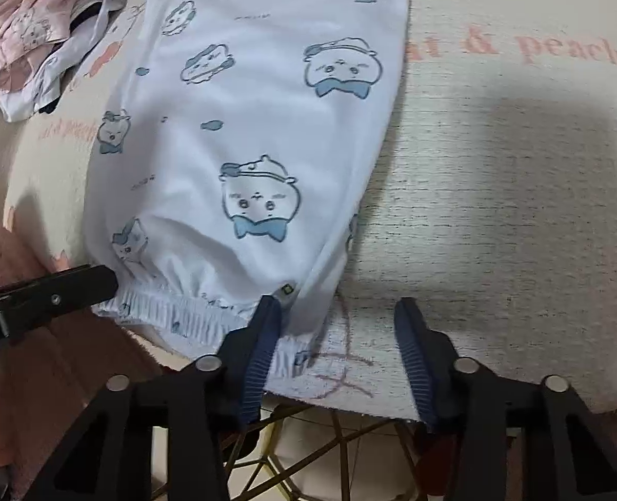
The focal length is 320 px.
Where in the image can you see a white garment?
[259, 95]

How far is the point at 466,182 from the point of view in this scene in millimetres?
158

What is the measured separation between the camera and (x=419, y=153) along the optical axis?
167 mm

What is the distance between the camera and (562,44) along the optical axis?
5.44 inches

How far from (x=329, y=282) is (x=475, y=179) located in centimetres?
10.1

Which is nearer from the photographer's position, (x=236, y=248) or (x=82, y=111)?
(x=236, y=248)

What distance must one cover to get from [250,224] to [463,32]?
202 millimetres

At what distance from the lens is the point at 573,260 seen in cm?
13.1

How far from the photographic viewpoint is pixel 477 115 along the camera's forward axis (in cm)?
16.0

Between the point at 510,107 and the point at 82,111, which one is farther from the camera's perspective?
the point at 82,111

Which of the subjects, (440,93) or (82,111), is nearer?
(440,93)

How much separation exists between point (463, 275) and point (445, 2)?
0.210 metres

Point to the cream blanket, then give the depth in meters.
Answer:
(516, 177), 0.150 meters

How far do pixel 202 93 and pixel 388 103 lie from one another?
0.136 meters

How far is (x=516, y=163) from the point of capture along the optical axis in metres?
0.150

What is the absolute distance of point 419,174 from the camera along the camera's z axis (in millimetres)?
166

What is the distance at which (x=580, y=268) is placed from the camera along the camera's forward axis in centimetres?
12.9

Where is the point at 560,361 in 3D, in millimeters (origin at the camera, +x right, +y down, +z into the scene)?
(139, 66, 127)

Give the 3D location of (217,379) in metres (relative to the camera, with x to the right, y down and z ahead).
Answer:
(-0.026, 0.037, 0.082)
